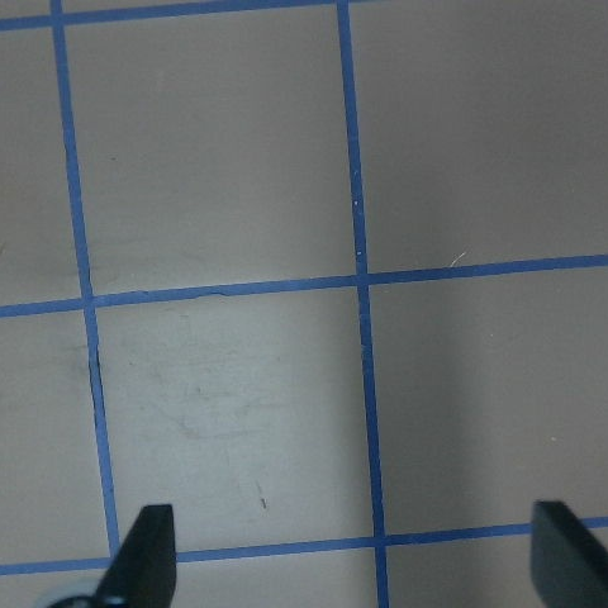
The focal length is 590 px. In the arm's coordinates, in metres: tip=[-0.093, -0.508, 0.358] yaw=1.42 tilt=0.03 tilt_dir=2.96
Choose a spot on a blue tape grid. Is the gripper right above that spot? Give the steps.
Blue tape grid: pixel (327, 281)
Where the gripper would land: (317, 340)
Offset right in the picture ≈ 0.009 m
Offset up in the picture ≈ 0.052 m
Picture right, in the arm's axes = (cos(yaw), sin(yaw)) = (cos(1.42), sin(1.42)) = (0.150, 0.989)
Picture up, in the arm's axes = (-sin(yaw), cos(yaw)) = (-0.989, 0.150)
Move = offset right × picture right + offset up × picture up = 0.009 × (0.150, 0.989) + 0.052 × (-0.989, 0.150) = (-0.050, 0.017) m
Target = tip + move = (-0.093, -0.508) + (-0.050, 0.017) = (-0.143, -0.491) m
Distance to move = √((-0.050)² + 0.017²) = 0.053 m
Lined up (within 0.02 m)? 0.053 ≥ 0.02, so no
